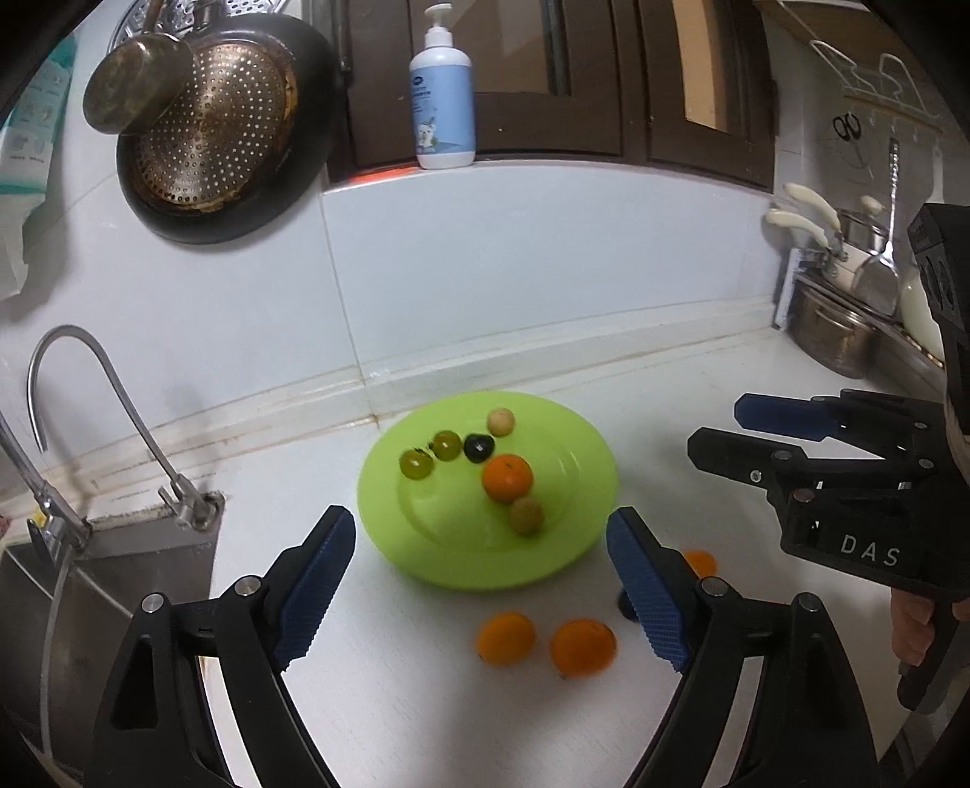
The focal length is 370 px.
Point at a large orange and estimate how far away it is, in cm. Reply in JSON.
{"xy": [507, 477], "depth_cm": 28.1}
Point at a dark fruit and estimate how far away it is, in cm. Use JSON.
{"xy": [479, 447], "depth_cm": 32.2}
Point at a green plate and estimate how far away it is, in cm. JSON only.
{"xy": [439, 529], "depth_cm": 27.8}
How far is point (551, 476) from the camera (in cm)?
31.2
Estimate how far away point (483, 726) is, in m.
0.16
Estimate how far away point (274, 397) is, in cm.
36.4
